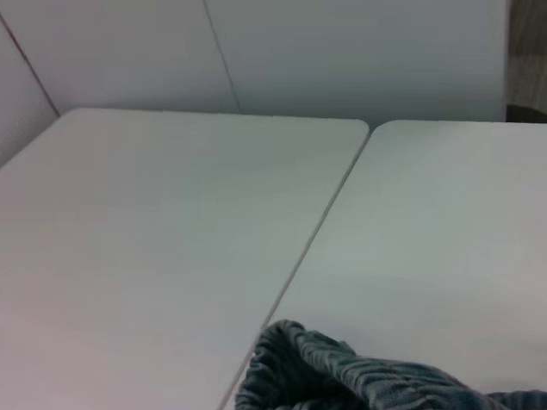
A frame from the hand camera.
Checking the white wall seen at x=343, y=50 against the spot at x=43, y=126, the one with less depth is the white wall seen at x=343, y=50.
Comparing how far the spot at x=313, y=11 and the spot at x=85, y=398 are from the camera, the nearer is the spot at x=85, y=398.
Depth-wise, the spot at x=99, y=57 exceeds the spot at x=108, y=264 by 24 cm.
